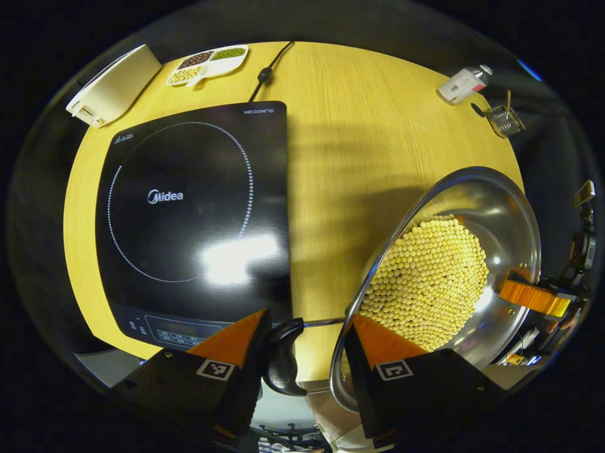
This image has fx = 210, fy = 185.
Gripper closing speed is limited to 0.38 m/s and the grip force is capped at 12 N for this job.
1. Could you figure out which of the point at <232, 355> and the point at <334, 175> is farther away?
point at <334, 175>
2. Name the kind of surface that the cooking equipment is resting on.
A light wood-look tabletop
3. How far does the camera sit from the point at <284, 94>, in inches?
7.0
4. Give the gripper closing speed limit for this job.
0.38 m/s
5. How much distance separates the camera from the black induction cooktop at <186, 207>, in inches?
5.6
6. Distance of the point at <284, 94> relative to the black induction cooktop at <186, 207>, in inches?
6.7
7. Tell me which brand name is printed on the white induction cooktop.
The cooktop is black rather than white, and the brand on it is Midea.
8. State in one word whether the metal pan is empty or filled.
Filled
